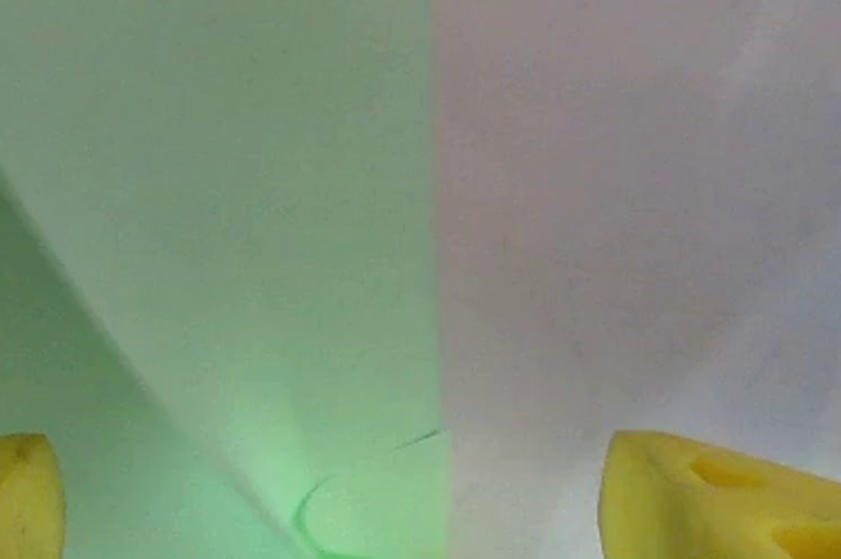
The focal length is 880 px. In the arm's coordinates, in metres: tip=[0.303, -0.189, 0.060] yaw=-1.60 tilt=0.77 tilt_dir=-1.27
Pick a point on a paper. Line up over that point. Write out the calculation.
Paper: pixel (193, 184)
Spot straight below the gripper: (124, 348)
Error right in the image ≈ 0.012 m
Error up in the image ≈ 0.022 m
Image right, in the arm's axes = (cos(yaw), sin(yaw)) = (cos(-1.60), sin(-1.60)) = (-0.029, -1.000)
Image up, in the arm's axes = (-sin(yaw), cos(yaw)) = (1.000, -0.029)
Move = error right × image right + error up × image up = 0.012 × (-0.029, -1.000) + 0.022 × (1.000, -0.029) = (0.022, -0.013) m
Target = tip + move = (0.303, -0.189) + (0.022, -0.013) = (0.325, -0.202) m
Length of the move = √(0.022² + (-0.013)²) = 0.026 m
Lined up before the move (within 0.02 m)? 0.026 ≥ 0.02, so no
